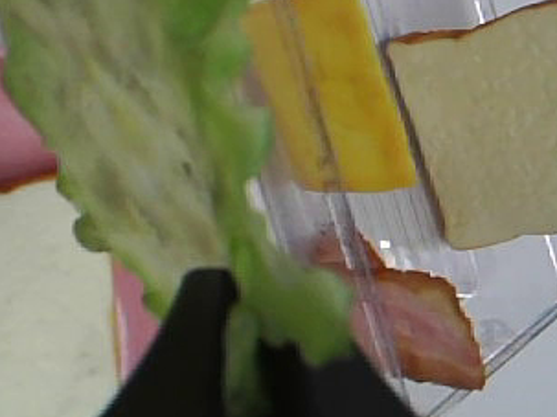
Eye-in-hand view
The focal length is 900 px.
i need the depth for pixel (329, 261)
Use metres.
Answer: about 0.374 metres
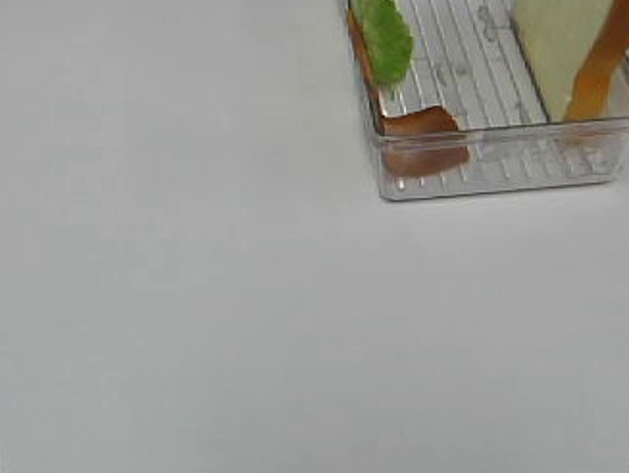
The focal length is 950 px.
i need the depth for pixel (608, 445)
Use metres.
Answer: about 0.392 metres
